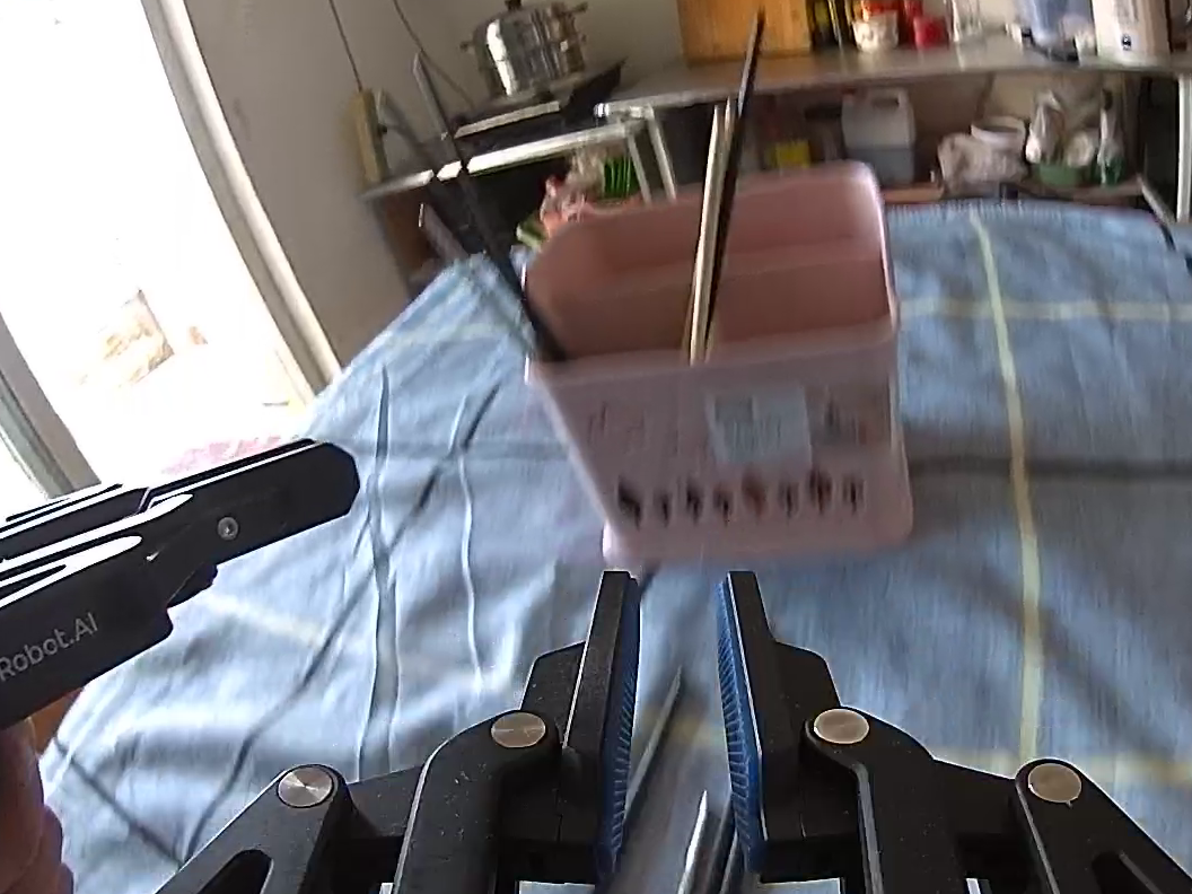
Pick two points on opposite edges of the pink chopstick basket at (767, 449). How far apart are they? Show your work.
Actual size ≈ 13.9 cm
Opposite edges: (538, 390), (897, 350)
Apparent size = √((897 − 538)² + (390 − 350)²) = 361 px
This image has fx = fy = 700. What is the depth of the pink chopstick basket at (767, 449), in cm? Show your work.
Distance from the camera = focal length × actual size ÷ apparent size = 700 × 13.9 ÷ 361 = 27.0 cm
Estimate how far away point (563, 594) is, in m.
0.315
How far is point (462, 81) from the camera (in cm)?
169.6
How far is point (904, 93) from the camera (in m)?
1.339
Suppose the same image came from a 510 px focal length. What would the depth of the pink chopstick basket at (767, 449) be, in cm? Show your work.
Distance from the camera = focal length × actual size ÷ apparent size = 510 × 13.9 ÷ 361 = 19.6 cm
